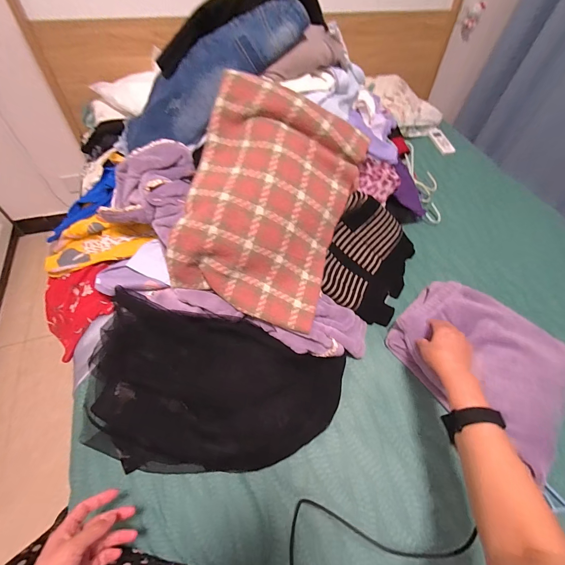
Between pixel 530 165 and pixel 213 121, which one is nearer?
pixel 213 121

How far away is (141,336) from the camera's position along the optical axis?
22.44 inches

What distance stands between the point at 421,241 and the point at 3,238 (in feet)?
5.724

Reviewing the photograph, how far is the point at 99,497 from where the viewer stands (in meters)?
0.407

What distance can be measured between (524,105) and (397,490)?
1775mm

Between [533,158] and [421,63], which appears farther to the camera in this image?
[533,158]

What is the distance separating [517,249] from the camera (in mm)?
852

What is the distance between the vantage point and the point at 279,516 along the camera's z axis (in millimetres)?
474

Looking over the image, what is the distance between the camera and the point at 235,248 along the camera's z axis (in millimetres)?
545

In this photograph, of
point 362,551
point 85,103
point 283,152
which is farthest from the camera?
point 85,103

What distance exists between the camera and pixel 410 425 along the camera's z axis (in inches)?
21.74

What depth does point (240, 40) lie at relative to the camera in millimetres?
582

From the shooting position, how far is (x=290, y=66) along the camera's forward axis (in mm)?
616

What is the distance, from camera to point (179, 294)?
57.5cm

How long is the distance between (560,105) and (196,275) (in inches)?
68.39

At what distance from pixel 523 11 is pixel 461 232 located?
3.965 feet

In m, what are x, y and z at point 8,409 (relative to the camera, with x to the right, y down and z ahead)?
(-0.984, 0.455, 1.050)

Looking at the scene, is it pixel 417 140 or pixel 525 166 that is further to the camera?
pixel 525 166

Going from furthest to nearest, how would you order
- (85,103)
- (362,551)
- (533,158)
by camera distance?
(533,158), (85,103), (362,551)

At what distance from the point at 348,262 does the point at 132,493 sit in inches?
24.11

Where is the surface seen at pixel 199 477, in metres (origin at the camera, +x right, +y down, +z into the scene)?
(-0.142, 0.333, 0.499)

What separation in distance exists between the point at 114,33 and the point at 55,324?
1.063 m

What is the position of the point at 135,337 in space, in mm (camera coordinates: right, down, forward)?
(-288, 108, 571)
